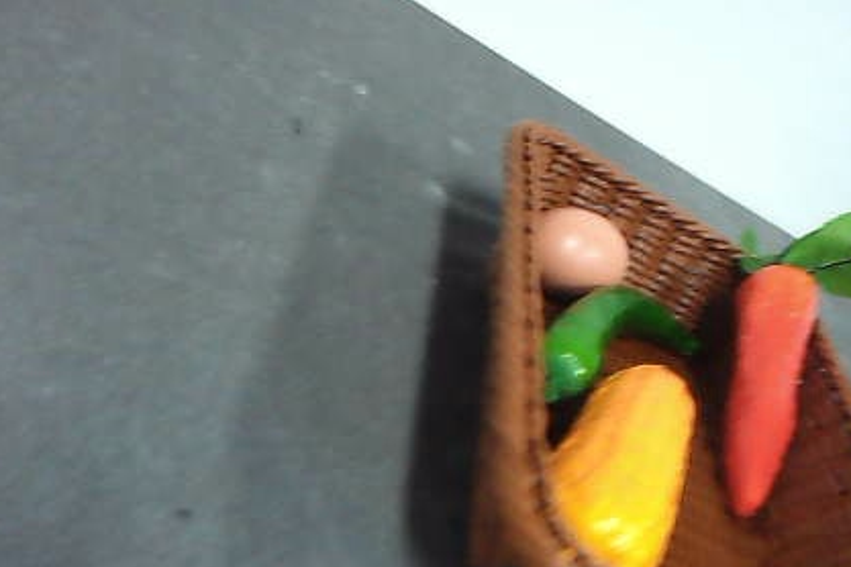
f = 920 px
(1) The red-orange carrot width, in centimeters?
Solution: roughly 3.2 cm
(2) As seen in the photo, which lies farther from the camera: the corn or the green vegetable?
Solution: the green vegetable
